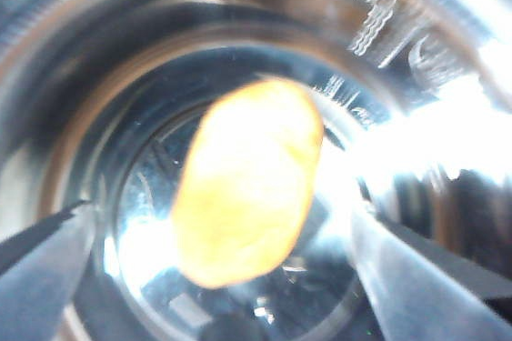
the potato at pixel (x=245, y=184) depth (inches):
6
